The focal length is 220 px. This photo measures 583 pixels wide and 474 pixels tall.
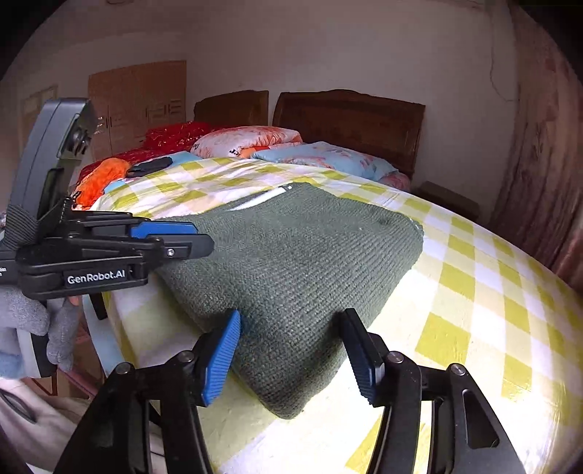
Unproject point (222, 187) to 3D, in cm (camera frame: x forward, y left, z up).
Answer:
(42.3, 13.9, 13.2)

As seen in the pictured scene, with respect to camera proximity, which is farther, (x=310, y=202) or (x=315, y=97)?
(x=315, y=97)

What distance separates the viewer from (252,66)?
1897mm

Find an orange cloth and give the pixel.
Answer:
[100, 179]

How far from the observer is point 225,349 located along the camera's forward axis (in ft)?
0.285

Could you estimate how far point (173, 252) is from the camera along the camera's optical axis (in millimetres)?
142

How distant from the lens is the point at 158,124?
2825 millimetres

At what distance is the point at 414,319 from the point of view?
0.181 m

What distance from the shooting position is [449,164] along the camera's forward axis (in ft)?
4.076

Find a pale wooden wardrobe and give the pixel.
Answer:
(140, 104)

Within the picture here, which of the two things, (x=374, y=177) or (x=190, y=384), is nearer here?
(x=190, y=384)

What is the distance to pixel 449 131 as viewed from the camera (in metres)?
1.123

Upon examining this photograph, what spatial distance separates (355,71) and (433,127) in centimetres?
80.0

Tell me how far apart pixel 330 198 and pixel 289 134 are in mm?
1320

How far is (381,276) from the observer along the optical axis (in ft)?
0.520

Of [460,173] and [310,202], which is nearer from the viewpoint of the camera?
[310,202]

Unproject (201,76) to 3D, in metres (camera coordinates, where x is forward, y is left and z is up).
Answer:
(2.488, 1.417, 2.801)

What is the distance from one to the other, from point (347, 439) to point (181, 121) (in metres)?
4.334

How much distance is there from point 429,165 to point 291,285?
1.758 meters
